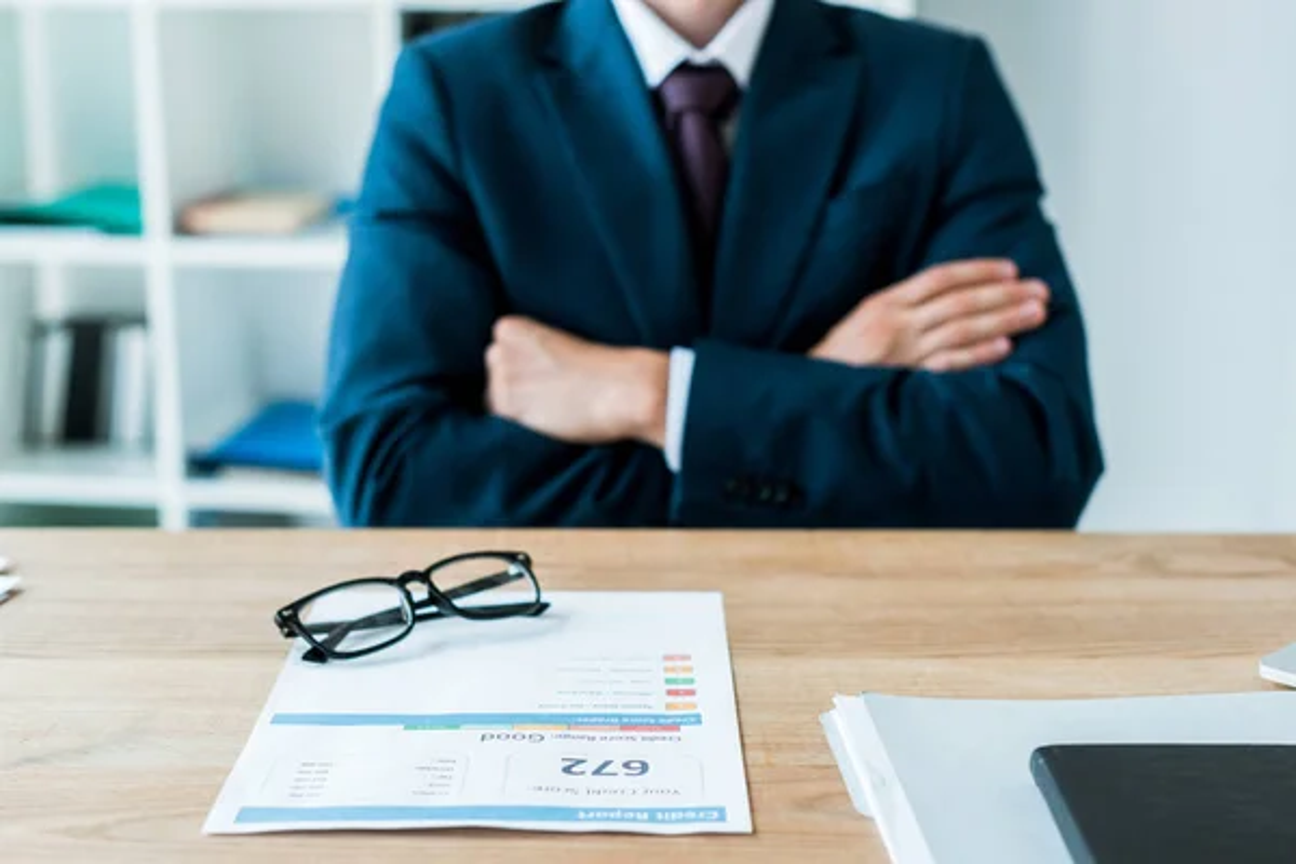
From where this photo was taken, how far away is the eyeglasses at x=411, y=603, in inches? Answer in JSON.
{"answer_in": 39.6}
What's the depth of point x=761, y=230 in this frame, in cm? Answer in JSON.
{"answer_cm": 130.2}
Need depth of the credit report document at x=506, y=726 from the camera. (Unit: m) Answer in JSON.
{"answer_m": 0.939}
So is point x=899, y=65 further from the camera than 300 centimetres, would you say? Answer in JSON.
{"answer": false}
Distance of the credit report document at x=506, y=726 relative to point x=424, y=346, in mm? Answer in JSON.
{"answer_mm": 368}
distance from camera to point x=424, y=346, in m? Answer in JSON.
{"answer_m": 1.257}
